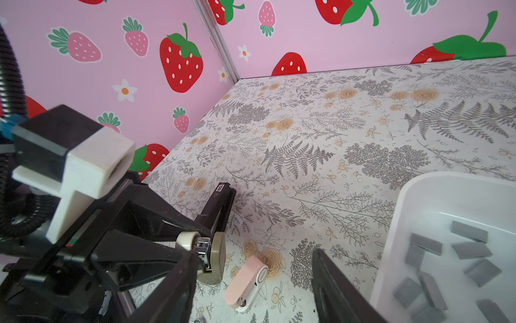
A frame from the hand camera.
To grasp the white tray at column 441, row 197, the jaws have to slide right.
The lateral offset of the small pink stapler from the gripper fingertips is 14 millimeters left.
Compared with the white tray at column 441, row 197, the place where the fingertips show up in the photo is lower.
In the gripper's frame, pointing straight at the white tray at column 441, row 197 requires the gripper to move down.
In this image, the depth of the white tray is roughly 218 millimeters.
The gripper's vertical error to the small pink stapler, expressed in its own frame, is 166 millimeters down.
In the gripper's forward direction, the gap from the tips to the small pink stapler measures 76 millimeters.
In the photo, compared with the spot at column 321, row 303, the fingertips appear higher.
